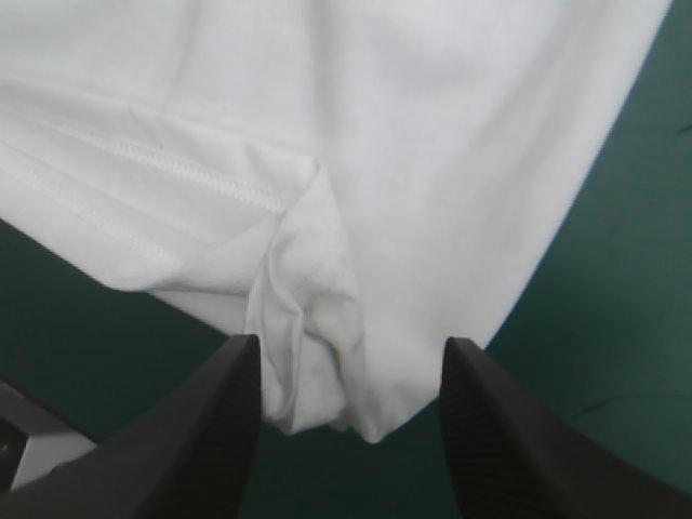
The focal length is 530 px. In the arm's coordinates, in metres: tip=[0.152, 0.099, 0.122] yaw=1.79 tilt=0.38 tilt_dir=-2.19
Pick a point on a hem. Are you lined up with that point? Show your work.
Hem: pixel (314, 346)
Spot straight below the gripper: (383, 329)
Gap right in the image ≈ -0.020 m
Gap up in the image ≈ -0.005 m
Image right, in the arm's axes = (cos(yaw), sin(yaw)) = (cos(1.79), sin(1.79)) = (-0.217, 0.976)
Image up, in the arm's axes = (-sin(yaw), cos(yaw)) = (-0.976, -0.217)
Move = gap right * image right + gap up * image up = -0.020 * (-0.217, 0.976) + (-0.005) * (-0.976, -0.217) = (0.009, -0.018) m
Target = tip + move = (0.152, 0.099) + (0.009, -0.018) = (0.161, 0.081) m
Length of the move = sqrt(0.009^2 + (-0.018)^2) = 0.02012 m
Lined up (within 0.02 m)? 0.02012 >= 0.02, so no
